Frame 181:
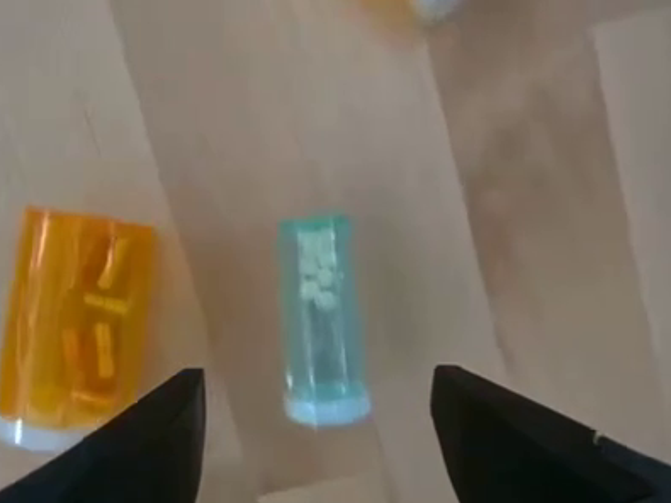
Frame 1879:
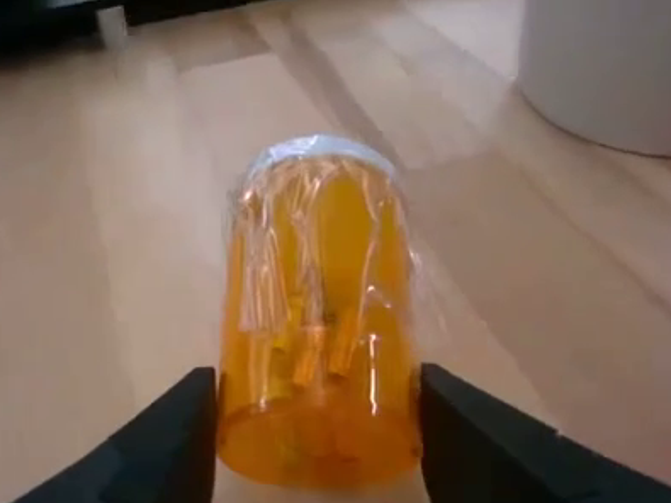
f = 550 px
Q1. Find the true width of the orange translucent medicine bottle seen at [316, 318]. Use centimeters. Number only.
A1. 3.5

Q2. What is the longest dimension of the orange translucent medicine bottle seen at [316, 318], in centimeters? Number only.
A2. 7.4

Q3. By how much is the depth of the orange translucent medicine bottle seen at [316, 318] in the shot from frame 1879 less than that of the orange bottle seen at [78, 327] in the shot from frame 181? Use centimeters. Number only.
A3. 6.8

